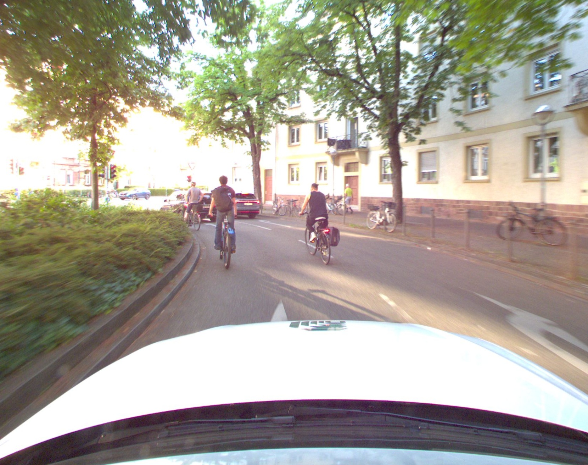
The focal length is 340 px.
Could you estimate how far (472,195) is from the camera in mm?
14708

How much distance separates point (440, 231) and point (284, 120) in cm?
1873

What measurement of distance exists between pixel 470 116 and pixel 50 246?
15.5m

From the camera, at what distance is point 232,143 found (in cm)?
3136

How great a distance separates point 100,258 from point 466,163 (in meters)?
14.9

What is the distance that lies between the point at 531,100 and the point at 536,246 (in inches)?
253

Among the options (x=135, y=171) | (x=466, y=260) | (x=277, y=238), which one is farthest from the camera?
(x=135, y=171)

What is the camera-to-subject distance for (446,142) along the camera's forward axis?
15.8 metres

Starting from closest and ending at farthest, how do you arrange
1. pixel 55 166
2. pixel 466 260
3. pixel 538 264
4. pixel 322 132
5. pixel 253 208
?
pixel 538 264, pixel 466 260, pixel 253 208, pixel 322 132, pixel 55 166

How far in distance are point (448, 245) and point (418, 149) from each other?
31.9 ft

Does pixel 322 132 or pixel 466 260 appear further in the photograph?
pixel 322 132

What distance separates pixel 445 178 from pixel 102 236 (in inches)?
581

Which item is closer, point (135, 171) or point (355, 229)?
point (355, 229)

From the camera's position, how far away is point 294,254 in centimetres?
848

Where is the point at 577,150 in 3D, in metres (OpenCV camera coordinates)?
(9.11, -2.58, 10.28)

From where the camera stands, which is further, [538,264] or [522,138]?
[522,138]

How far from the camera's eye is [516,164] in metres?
12.5

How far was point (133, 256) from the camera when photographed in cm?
537

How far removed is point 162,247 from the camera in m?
6.58

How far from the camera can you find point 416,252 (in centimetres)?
865

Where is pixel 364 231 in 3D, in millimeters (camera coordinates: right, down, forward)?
(2738, -58, 13144)

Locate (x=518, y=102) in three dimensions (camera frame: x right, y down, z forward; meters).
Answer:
(8.58, -4.85, 12.15)

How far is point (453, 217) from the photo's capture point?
1585 centimetres
